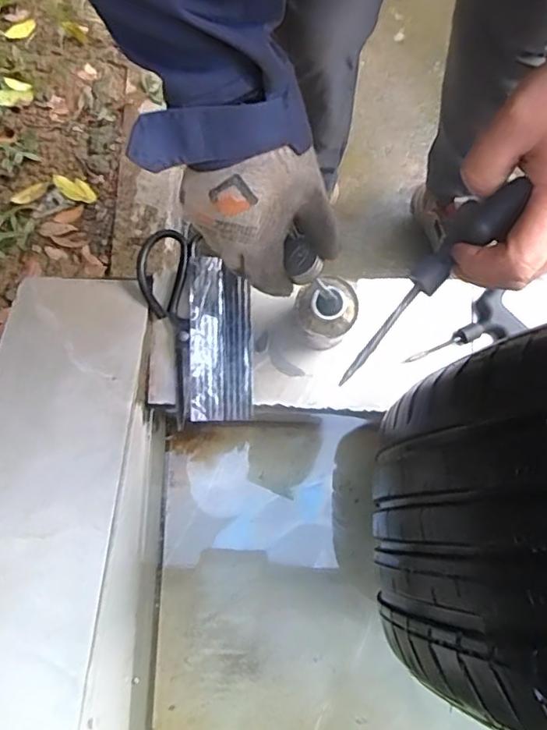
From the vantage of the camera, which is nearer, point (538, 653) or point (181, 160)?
point (538, 653)

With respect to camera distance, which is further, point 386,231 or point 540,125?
point 386,231

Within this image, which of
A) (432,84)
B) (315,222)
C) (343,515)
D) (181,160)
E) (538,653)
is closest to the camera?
(538,653)

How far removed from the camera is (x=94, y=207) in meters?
0.953

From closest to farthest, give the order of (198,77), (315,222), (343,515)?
(198,77)
(315,222)
(343,515)

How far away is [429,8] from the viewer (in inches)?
43.97

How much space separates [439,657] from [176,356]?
40.8 centimetres

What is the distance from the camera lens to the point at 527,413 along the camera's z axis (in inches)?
11.80

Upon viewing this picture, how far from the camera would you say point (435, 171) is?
0.924m

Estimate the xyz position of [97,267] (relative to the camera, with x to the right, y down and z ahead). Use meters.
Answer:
(-0.287, -0.160, 0.930)

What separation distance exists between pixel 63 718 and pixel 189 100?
46.6 centimetres

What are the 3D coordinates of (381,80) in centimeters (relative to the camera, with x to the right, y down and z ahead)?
(21.0, -55.4, 111.1)

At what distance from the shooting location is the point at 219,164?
0.397 meters

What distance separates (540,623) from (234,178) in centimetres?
31.8

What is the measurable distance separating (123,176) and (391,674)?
0.839 metres

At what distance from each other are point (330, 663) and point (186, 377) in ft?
1.240

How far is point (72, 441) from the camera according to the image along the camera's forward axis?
0.560 m

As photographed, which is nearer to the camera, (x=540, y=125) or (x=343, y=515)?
(x=540, y=125)

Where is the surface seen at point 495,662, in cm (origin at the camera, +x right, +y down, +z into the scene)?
(11.3, 15.1, 29.0)

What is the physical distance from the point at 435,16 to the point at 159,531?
3.558 feet

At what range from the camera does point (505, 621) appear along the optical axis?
0.939 ft

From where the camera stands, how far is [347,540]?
71.9 centimetres

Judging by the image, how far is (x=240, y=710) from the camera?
2.168 ft
